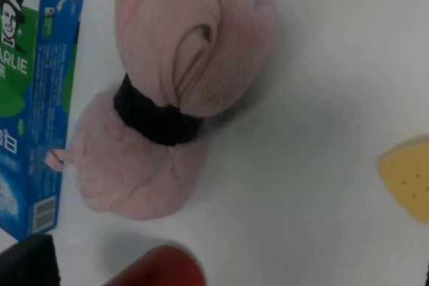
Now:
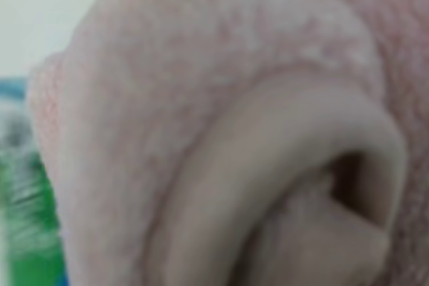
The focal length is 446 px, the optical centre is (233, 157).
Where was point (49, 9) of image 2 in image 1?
out of view
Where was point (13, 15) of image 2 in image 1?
out of view
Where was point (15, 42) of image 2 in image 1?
out of view
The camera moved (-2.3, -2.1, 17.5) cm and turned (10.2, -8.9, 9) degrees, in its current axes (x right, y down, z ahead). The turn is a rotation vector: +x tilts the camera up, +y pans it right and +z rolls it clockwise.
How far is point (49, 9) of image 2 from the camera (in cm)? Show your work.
Same point in image 1: out of view, so can't triangulate
Depth ≈ 22.9 cm
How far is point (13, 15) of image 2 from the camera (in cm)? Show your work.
Same point in image 1: out of view, so can't triangulate
Depth ≈ 24.5 cm
